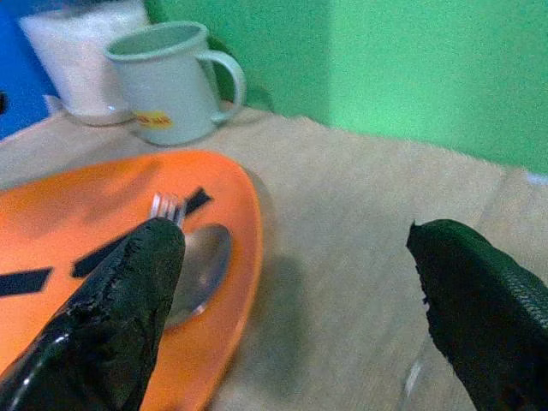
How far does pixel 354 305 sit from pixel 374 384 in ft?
0.120

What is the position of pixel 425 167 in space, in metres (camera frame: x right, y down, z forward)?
(0.104, -0.024, 0.239)

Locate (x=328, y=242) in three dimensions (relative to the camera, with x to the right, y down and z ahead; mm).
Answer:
(31, 24, 200)

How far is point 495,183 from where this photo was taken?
0.221 metres

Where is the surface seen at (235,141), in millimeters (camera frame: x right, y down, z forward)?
(-33, -51, 294)

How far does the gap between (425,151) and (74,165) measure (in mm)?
285

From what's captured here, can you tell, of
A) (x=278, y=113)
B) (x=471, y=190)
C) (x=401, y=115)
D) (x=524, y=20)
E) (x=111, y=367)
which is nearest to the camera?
(x=111, y=367)

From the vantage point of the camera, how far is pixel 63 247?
0.704 feet

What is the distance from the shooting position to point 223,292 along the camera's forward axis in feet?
0.569

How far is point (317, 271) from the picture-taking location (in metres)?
0.186

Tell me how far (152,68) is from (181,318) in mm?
180

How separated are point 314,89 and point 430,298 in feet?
0.739

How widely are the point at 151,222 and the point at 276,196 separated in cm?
14.9

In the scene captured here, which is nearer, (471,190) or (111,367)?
(111,367)

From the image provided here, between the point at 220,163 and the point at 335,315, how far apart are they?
126mm

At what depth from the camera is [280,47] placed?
27.8 cm

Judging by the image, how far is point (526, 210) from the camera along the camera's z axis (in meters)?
0.202

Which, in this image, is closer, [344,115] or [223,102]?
[344,115]

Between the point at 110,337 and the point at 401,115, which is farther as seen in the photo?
the point at 401,115

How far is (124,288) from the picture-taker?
6.8 cm

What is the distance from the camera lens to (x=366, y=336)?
15.5cm

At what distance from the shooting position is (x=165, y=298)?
0.083 m

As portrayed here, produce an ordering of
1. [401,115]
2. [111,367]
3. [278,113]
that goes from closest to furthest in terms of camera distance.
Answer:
[111,367] < [401,115] < [278,113]
